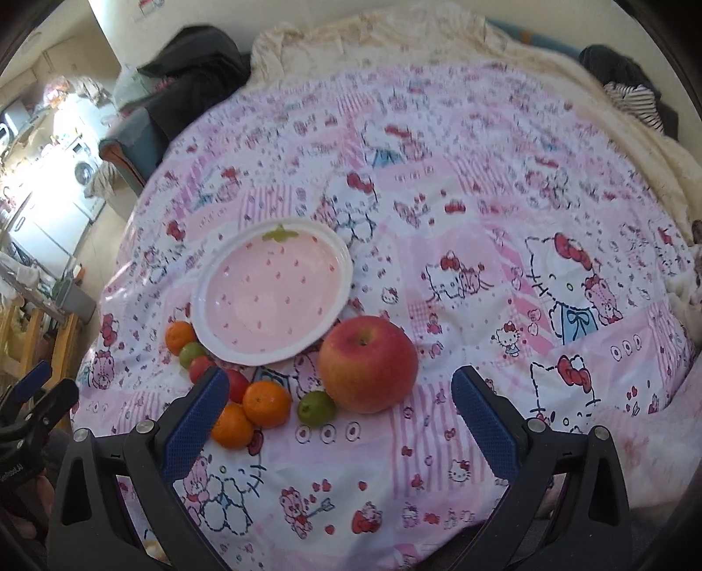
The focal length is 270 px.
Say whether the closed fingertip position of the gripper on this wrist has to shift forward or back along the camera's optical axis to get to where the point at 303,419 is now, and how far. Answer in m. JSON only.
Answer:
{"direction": "forward", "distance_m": 0.079}

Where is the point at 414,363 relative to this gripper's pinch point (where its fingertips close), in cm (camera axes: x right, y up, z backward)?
(5.6, -1.8, -6.9)

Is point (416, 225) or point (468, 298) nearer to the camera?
point (468, 298)

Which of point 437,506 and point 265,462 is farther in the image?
point 265,462

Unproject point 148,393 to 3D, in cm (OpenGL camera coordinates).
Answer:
(-22.4, -11.8, -24.1)

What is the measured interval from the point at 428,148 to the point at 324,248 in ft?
0.799

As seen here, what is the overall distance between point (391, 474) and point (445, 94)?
697 millimetres

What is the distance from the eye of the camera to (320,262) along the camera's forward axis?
1.058 feet

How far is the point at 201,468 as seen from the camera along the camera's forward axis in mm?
202

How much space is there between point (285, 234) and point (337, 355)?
206 millimetres

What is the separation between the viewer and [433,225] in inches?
11.88

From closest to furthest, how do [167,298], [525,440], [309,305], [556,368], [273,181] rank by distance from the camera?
[525,440]
[556,368]
[309,305]
[167,298]
[273,181]

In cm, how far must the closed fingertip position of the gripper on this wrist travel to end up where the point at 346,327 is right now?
8.4

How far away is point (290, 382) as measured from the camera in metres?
0.248

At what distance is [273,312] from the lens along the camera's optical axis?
30.2cm

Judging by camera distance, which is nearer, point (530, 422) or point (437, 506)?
point (530, 422)

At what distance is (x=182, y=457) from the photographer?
6.3 centimetres

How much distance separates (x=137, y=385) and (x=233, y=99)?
2.689 ft

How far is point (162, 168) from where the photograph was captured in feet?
1.484

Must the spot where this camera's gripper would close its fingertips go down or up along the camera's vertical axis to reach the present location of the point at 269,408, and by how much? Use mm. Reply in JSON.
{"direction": "down", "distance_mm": 62}

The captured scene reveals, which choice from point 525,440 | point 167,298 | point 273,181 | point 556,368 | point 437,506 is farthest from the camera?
point 273,181

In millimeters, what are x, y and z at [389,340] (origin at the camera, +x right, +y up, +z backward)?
(36, -36, -196)

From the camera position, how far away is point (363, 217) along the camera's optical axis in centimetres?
33.3

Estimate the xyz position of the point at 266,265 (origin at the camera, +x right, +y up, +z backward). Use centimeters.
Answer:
(-9.6, 3.4, -34.2)

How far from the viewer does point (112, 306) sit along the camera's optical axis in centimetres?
32.1

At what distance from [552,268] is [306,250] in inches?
11.59

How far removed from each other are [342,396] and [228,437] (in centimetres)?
11.3
